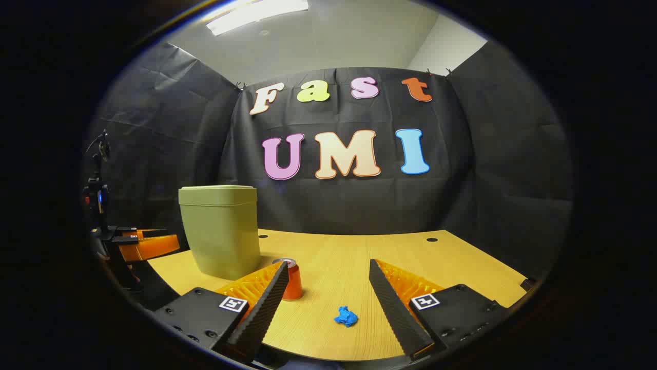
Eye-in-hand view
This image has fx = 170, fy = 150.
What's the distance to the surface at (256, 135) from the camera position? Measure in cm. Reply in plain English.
The camera sees the surface at (256, 135) at a depth of 103.6 cm.
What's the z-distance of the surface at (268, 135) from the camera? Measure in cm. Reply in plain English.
The camera depth at the surface at (268, 135) is 101.5 cm.
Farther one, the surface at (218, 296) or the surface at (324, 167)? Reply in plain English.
Comparing the surface at (218, 296) with the surface at (324, 167), the object at greater depth is the surface at (324, 167).
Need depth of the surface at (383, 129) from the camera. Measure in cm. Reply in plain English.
The surface at (383, 129) is at a depth of 85.0 cm.
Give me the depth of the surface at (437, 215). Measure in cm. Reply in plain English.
The distance between the lens and the surface at (437, 215) is 78.6 cm.
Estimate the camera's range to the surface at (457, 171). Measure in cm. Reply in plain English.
Measured from the camera, the surface at (457, 171) is 73.2 cm away.
